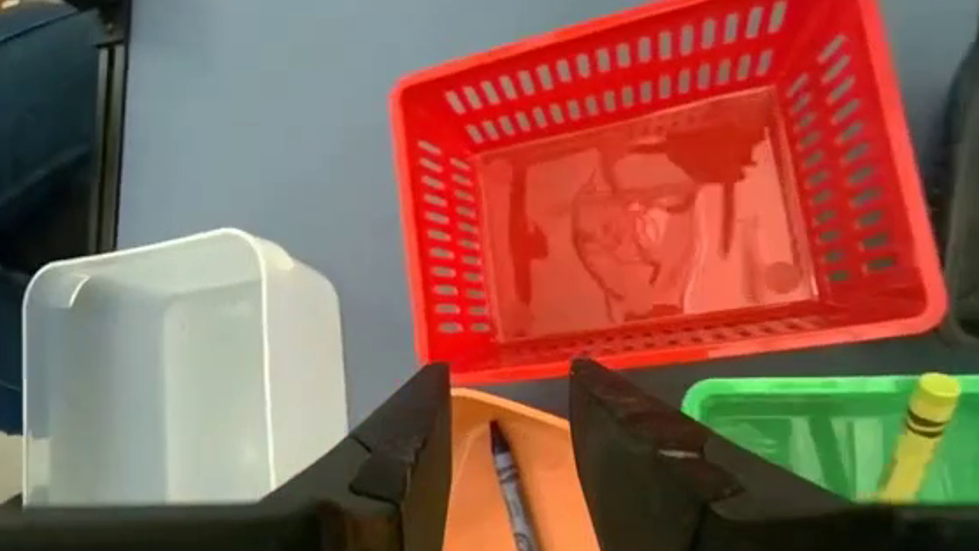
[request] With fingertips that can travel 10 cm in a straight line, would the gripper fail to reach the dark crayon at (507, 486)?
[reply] yes
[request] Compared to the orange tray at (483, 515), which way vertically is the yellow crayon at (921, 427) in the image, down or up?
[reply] up
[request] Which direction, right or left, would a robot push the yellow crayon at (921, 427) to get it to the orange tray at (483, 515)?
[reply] left
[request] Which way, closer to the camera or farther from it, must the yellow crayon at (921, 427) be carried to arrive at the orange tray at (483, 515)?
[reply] farther
